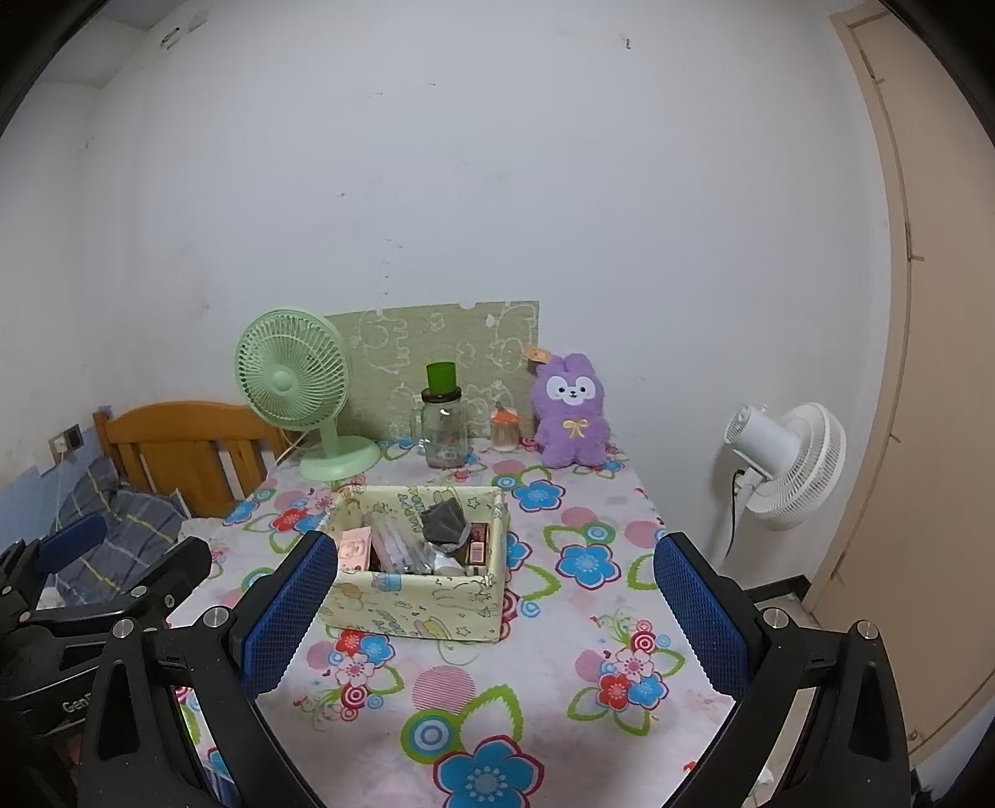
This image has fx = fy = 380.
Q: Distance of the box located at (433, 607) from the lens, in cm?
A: 31.7 cm
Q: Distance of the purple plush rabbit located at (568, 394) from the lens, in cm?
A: 67.6 cm
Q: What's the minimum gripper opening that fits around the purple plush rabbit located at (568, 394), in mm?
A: 119 mm
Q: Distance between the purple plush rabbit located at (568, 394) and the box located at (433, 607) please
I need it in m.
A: 0.461 m
